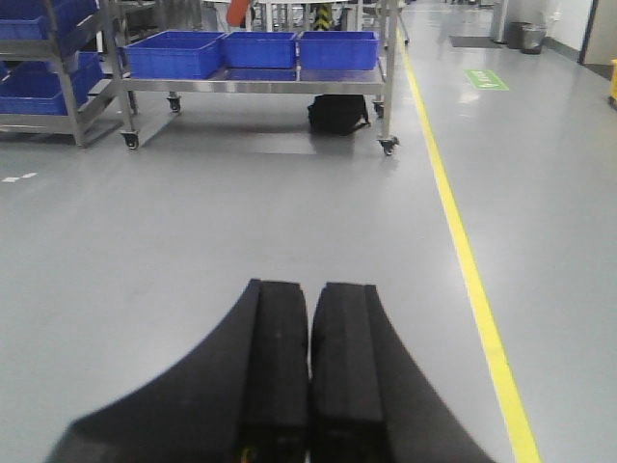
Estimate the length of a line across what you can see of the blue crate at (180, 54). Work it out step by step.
True size ≈ 53.2 cm
Endpoints: (127, 54), (221, 54)
Size in the image = 221 − 127 = 94 px
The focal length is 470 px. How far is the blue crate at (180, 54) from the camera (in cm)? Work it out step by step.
Depth = focal length × true size / size in the image = 470 × 53.2 / 94 = 266.0 cm
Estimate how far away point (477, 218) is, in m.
2.007
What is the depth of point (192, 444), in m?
0.065
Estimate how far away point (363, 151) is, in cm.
271.5
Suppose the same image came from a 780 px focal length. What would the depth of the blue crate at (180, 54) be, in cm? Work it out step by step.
Depth = focal length × true size / size in the image = 780 × 53.2 / 94 = 441.4 cm
